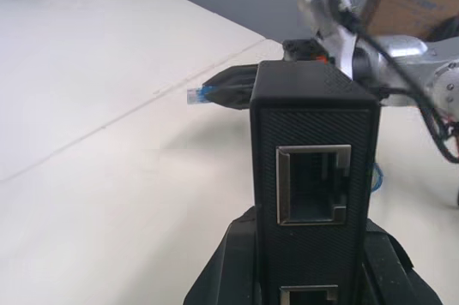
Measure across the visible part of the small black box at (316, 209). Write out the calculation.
True span ≈ 2.1 cm
Opposite edges: (256, 209), (367, 209)
Span in pixels = 367 - 256 = 111 px
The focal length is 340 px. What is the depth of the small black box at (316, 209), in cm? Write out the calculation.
Depth = focal length × true span / span in pixels = 340 × 2.1 / 111 = 6.4 cm
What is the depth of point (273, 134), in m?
0.06
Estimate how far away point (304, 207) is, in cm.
6.5
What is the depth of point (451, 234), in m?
0.34
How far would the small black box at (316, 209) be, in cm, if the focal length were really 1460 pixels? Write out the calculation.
Depth = focal length × true span / span in pixels = 1460 × 2.1 / 111 = 27.6 cm
